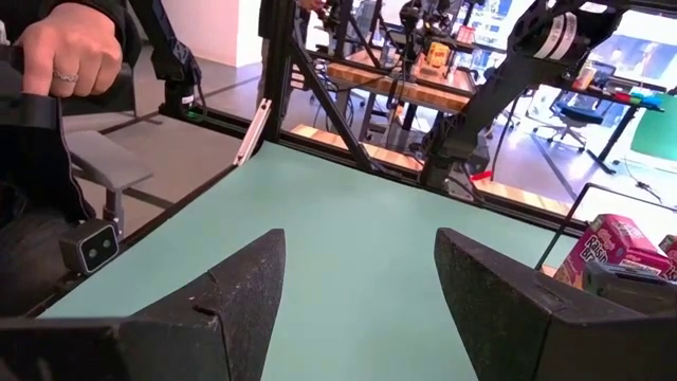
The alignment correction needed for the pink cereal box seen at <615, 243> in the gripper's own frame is 28 cm right and 12 cm down.
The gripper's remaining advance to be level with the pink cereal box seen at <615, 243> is 22 cm.
